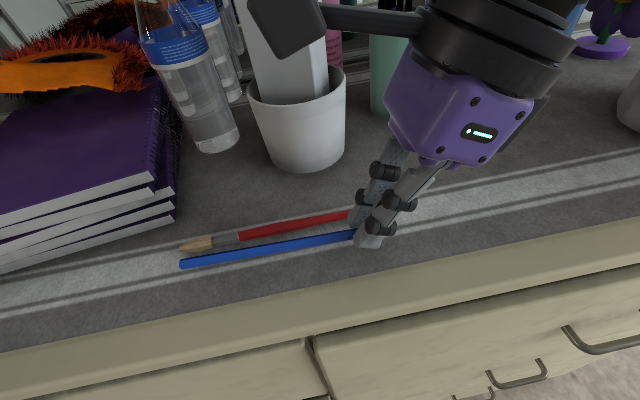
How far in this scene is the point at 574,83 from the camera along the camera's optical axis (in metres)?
0.382

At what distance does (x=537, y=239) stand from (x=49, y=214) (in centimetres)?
41.2

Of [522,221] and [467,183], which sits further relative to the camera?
[467,183]

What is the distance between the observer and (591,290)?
22.6cm

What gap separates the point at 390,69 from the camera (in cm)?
32.3

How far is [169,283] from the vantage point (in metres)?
0.236

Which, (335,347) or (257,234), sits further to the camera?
(257,234)

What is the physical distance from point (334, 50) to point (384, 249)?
277 millimetres

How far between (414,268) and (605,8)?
52.2 centimetres

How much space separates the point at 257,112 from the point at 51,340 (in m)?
0.251

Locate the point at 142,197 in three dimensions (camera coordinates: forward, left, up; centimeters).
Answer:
(25.3, 16.2, 0.2)

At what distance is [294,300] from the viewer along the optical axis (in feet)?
0.706

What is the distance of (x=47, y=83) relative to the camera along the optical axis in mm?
256

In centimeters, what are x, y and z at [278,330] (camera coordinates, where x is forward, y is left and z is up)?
(20.1, 3.0, -9.5)

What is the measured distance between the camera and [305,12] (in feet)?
0.337

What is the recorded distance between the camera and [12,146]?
0.983 ft

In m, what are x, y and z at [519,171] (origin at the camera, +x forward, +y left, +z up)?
(0.280, -0.202, 0.029)

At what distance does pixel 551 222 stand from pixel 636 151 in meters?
0.150

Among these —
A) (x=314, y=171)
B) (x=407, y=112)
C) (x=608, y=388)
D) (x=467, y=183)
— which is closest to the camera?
(x=407, y=112)

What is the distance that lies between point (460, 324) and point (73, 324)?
311 mm

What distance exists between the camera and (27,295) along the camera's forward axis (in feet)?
0.800

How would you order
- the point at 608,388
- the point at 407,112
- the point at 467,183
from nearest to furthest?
1. the point at 407,112
2. the point at 467,183
3. the point at 608,388

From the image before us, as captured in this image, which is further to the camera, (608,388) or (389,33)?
(608,388)
